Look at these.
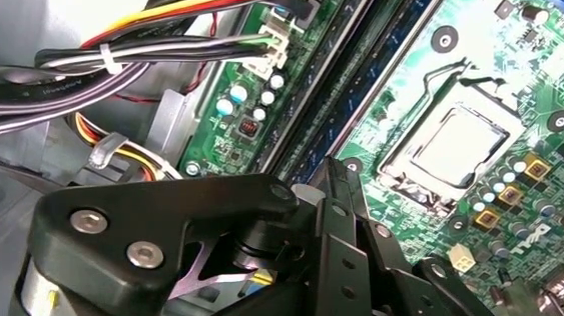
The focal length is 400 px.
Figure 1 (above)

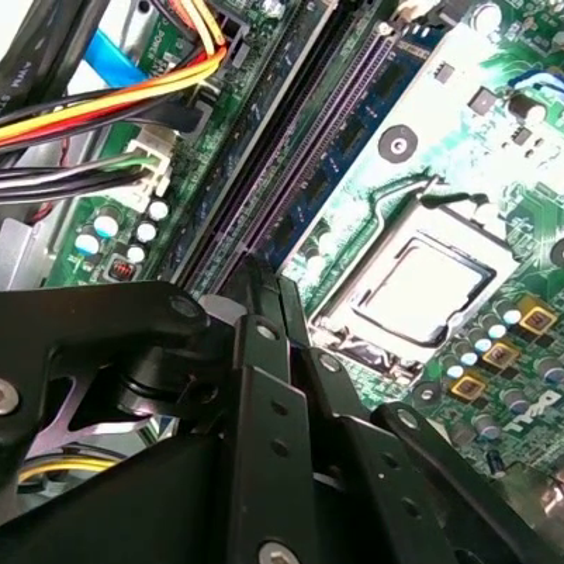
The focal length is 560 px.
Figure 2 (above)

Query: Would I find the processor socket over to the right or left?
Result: Right
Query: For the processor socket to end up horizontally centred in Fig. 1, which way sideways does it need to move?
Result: Left
